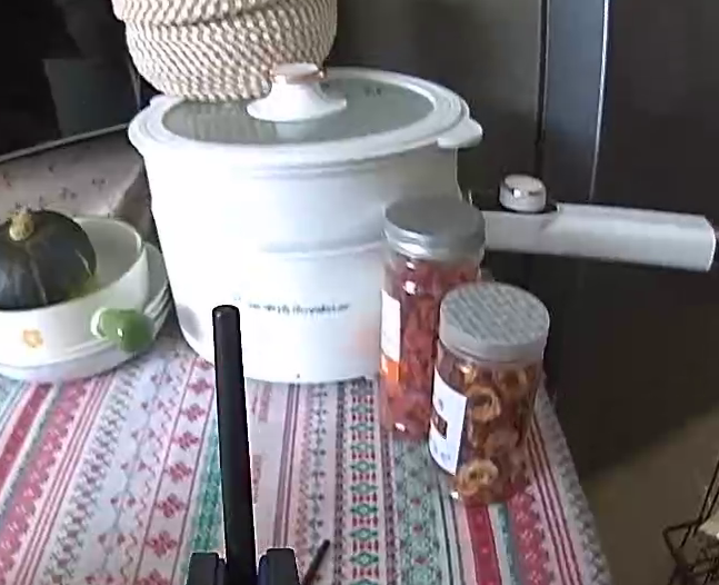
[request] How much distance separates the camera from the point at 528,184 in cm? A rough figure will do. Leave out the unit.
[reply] 49
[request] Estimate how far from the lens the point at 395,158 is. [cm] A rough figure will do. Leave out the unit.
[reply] 39
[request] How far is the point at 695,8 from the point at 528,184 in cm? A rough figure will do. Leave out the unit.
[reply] 27
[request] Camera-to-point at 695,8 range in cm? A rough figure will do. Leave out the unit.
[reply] 54
